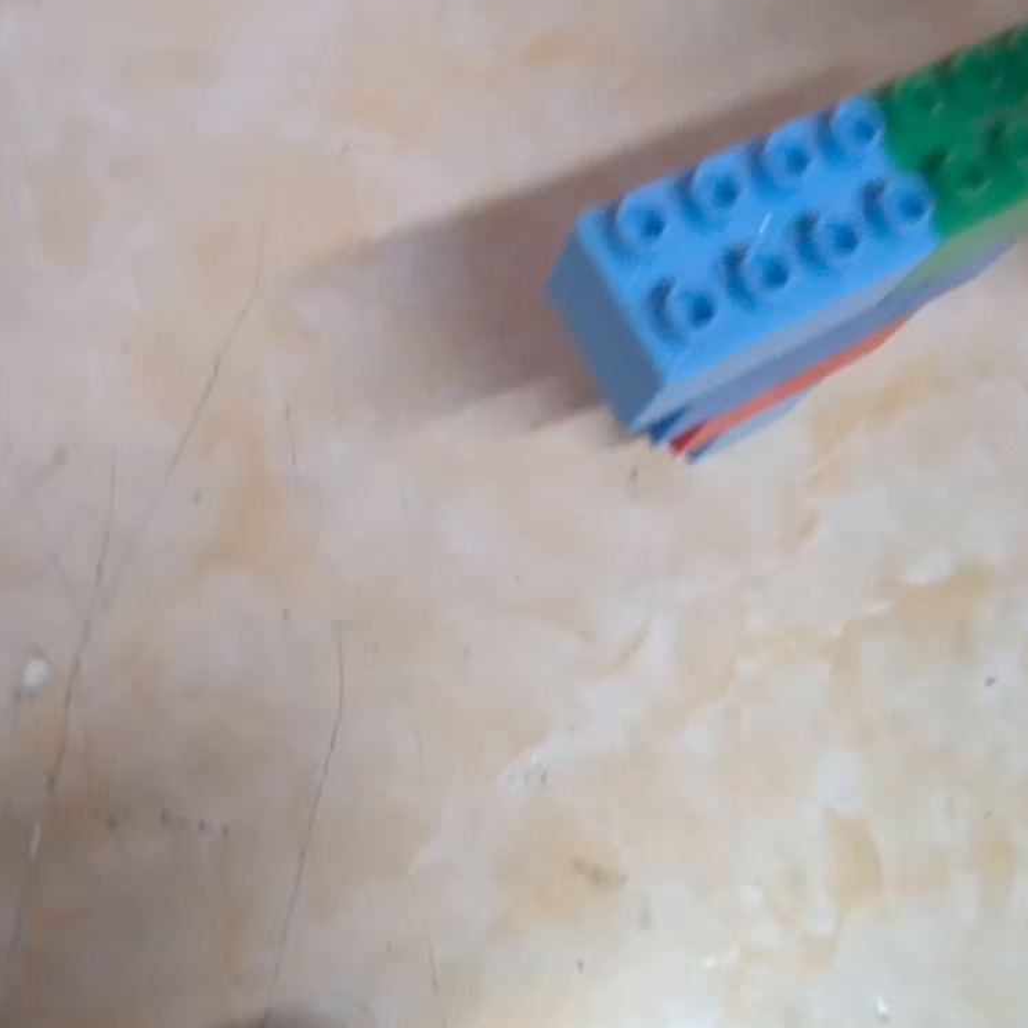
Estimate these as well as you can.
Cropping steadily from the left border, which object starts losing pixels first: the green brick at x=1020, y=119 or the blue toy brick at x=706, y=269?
the blue toy brick
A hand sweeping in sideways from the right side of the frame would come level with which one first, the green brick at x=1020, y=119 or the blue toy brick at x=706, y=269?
the green brick
